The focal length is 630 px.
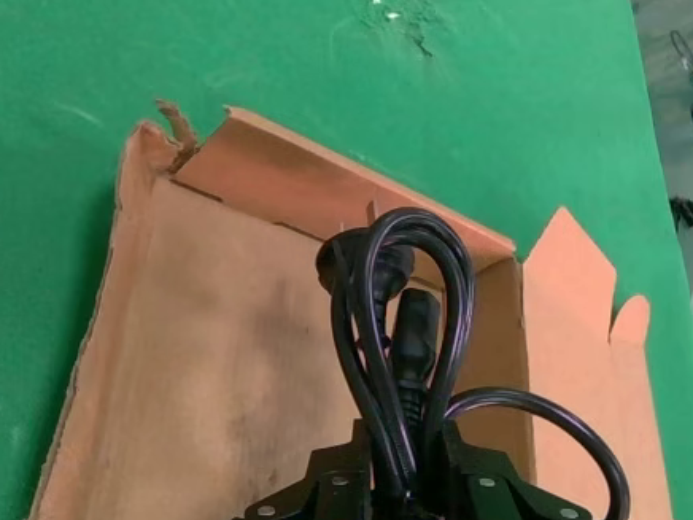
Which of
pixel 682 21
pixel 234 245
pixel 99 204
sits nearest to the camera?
pixel 99 204

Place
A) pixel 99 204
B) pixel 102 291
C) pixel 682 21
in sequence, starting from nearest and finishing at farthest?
pixel 102 291 < pixel 99 204 < pixel 682 21

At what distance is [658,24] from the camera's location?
10.996ft

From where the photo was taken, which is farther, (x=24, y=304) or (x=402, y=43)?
(x=402, y=43)

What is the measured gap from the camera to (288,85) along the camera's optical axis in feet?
1.099

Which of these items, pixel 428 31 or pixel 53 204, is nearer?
pixel 53 204

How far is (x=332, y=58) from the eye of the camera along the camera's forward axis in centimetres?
36.3

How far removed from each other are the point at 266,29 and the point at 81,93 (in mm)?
117

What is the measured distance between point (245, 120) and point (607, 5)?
0.598 metres

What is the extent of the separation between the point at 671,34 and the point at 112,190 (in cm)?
394.4

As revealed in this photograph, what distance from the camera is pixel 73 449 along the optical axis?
0.187 metres

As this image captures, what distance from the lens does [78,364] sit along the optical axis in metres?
0.188

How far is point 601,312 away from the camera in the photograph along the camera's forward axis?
44.3 cm

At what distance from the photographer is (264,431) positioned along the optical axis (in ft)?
0.881

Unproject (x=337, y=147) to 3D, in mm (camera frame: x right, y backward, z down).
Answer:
(-5, -345, -63)

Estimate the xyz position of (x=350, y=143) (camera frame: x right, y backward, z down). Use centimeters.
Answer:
(0.2, -35.3, -6.7)

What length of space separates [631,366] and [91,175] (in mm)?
404

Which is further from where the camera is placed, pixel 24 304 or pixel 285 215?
pixel 285 215

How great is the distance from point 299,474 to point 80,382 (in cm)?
11.8

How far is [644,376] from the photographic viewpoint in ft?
1.575

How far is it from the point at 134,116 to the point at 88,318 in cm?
9.2

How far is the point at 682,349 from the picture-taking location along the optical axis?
534mm

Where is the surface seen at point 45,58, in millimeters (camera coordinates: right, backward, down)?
(-124, -253, -83)
